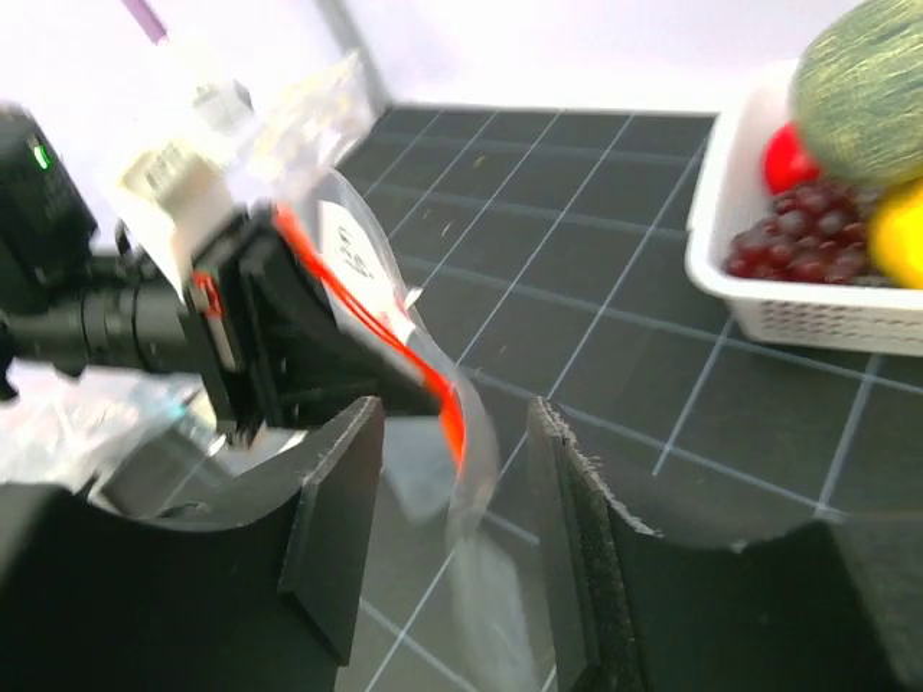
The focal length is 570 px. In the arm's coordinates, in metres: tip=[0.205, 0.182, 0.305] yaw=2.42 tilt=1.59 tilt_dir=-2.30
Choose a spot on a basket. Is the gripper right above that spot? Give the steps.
Basket: at (851, 317)
Going straight down, the gripper lands at: (627, 656)
Gap right in the image: about 0.188 m
Gap up in the image: about 0.172 m
Image right, in the arm's axes = (cos(yaw), sin(yaw)) = (cos(2.42), sin(2.42)) = (-0.751, 0.661)
Image up, in the arm's axes = (-sin(yaw), cos(yaw)) = (-0.661, -0.751)
Move = gap right * image right + gap up * image up = 0.188 * (-0.751, 0.661) + 0.172 * (-0.661, -0.751) = (-0.255, -0.005) m
Goal = tip + move = (0.205, 0.182) + (-0.255, -0.005) = (-0.050, 0.177) m
Distance to move = sqrt((-0.255)^2 + (-0.005)^2) = 0.255 m
Lined up (within 0.02 m)? 0.255 >= 0.02, so no
